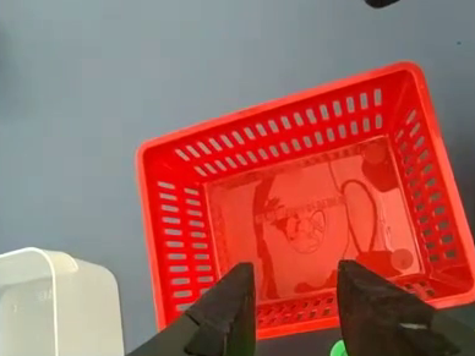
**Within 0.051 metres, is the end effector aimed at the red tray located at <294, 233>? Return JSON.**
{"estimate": true}

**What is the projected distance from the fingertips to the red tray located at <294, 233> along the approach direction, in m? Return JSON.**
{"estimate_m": 0.129}

